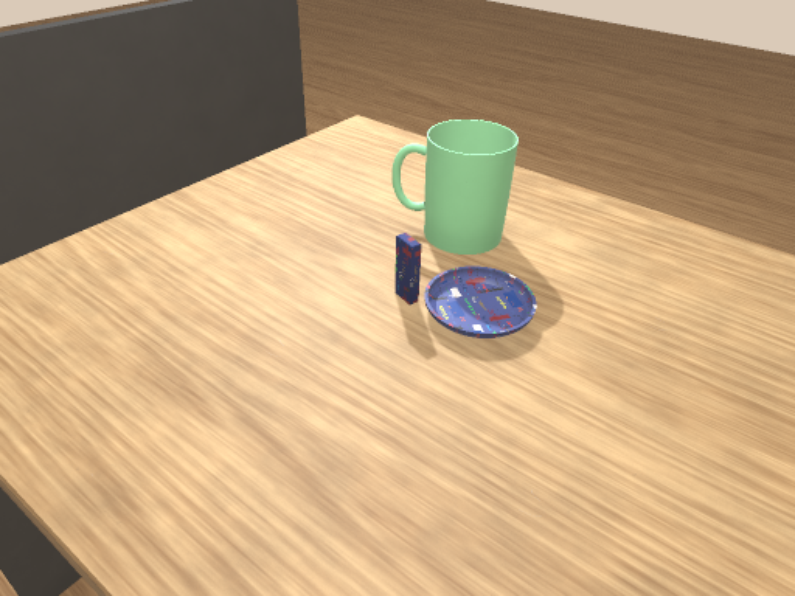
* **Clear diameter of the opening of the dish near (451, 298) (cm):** 10.3 centimeters
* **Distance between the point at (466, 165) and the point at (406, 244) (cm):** 11.5 centimeters
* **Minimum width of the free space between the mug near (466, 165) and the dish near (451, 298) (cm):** 4.7 centimeters
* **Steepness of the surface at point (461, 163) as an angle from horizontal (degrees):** 90°
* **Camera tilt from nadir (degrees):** 53°
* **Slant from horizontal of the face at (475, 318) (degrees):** 0°
